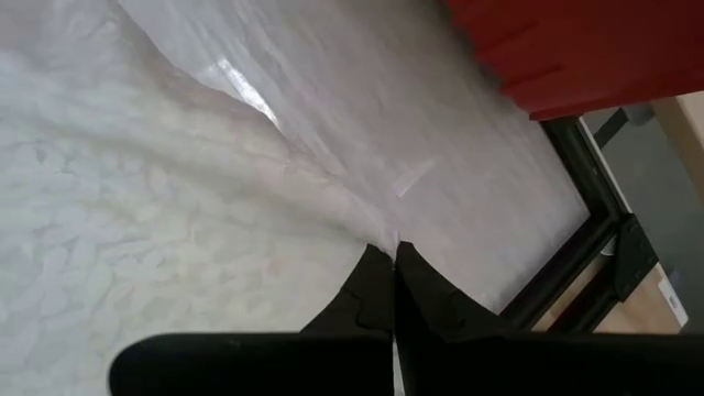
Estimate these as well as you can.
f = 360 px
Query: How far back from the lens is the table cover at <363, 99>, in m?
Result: about 0.262 m
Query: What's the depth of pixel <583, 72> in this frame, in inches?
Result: about 8.3 in
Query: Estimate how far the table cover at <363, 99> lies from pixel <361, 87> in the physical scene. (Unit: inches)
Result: about 0.3 in
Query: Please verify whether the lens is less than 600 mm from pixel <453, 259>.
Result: yep
